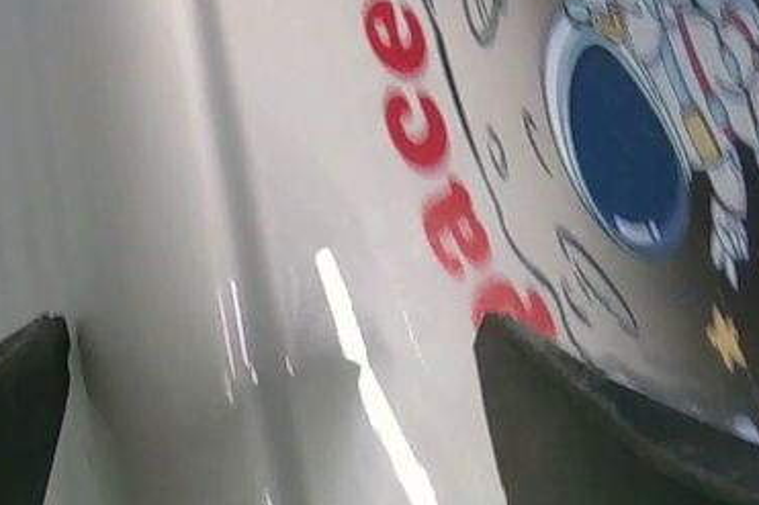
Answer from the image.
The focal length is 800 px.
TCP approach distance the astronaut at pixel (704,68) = 14 centimeters
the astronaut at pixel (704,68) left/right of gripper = right
